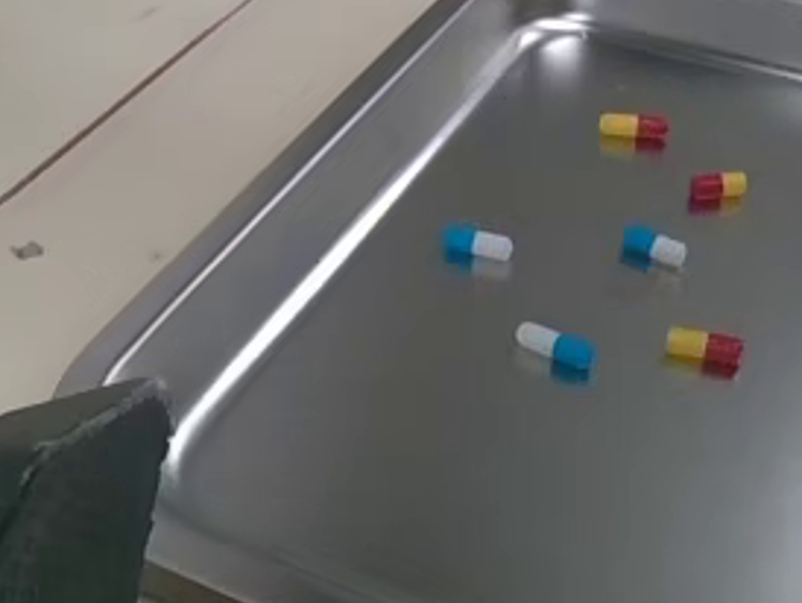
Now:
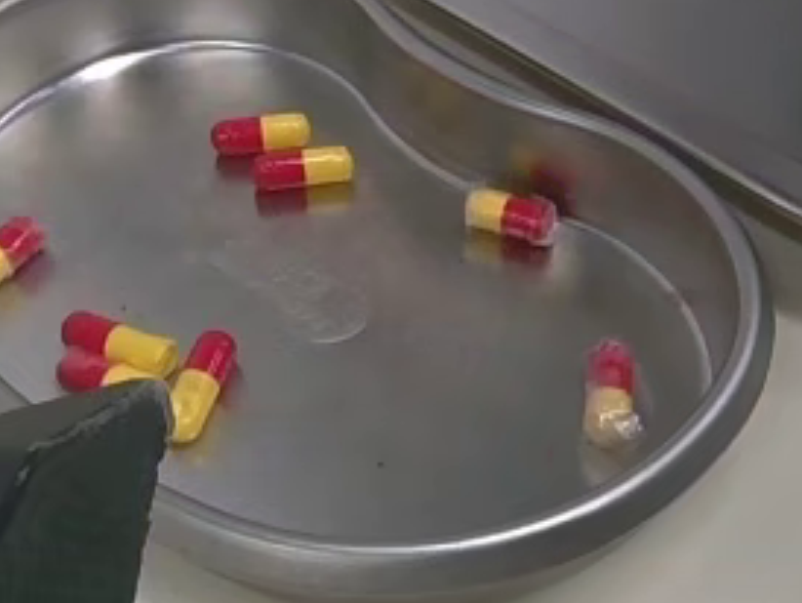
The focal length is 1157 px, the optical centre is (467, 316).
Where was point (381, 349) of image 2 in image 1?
out of view
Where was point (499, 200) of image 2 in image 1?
out of view
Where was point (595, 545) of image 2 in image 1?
out of view
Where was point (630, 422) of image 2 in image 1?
out of view
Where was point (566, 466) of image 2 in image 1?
out of view
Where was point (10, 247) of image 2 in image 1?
out of view
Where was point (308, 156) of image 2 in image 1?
out of view
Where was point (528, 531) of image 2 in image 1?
out of view
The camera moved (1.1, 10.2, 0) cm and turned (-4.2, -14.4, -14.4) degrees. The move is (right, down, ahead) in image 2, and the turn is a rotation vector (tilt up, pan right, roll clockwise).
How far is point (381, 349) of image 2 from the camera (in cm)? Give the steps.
In image 1: out of view, so can't triangulate
Depth by eye ≈ 20.6 cm
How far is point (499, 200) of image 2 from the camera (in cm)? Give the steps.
In image 1: out of view, so can't triangulate
Depth by eye ≈ 22.3 cm
